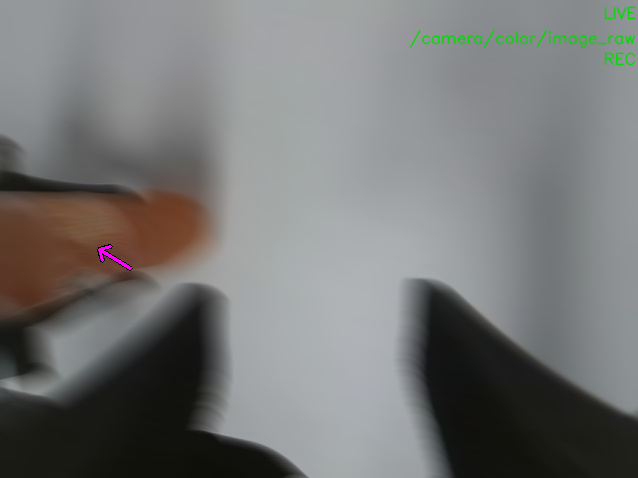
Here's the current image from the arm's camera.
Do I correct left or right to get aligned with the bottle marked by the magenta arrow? Left.
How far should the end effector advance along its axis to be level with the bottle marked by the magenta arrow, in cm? 13.7 cm.
